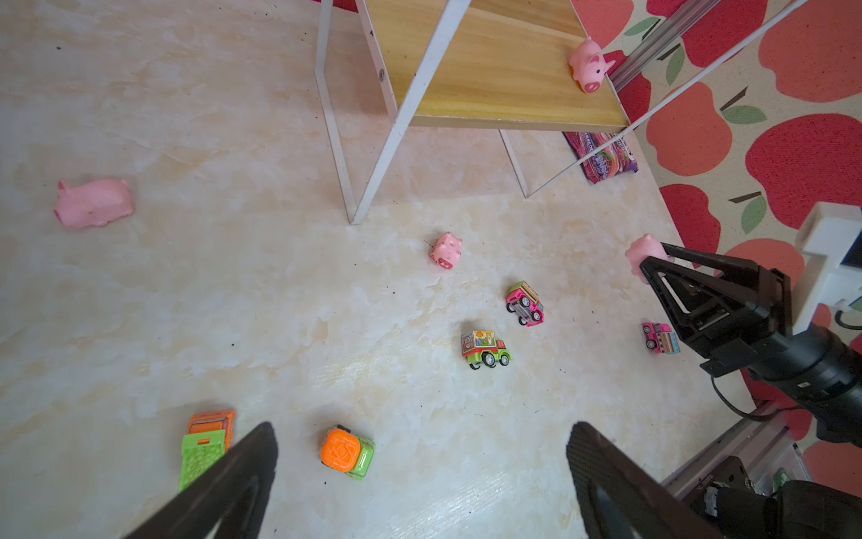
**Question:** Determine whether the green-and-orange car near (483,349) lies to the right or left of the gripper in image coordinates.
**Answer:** Right

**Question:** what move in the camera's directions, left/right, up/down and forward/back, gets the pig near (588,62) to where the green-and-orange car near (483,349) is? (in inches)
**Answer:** Left 4.0 inches, down 10.9 inches and forward 1.1 inches

